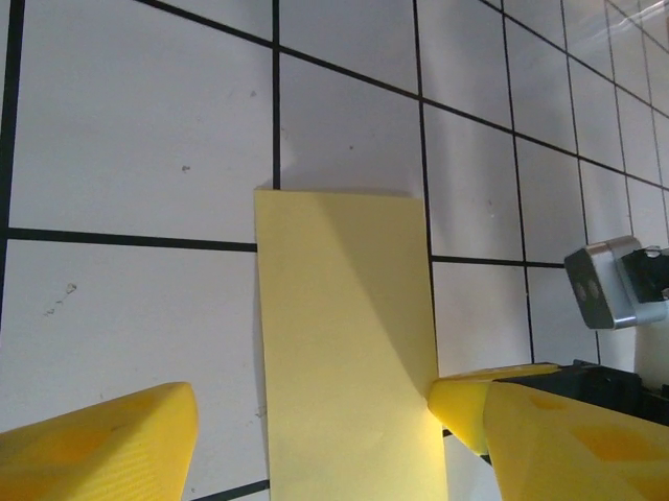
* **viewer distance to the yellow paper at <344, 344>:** 20.2 centimeters
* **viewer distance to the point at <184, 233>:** 16.6 centimeters
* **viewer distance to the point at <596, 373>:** 17.7 centimeters
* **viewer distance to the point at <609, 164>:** 40.8 centimeters
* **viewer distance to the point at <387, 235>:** 22.7 centimeters
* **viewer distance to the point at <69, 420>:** 7.2 centimeters
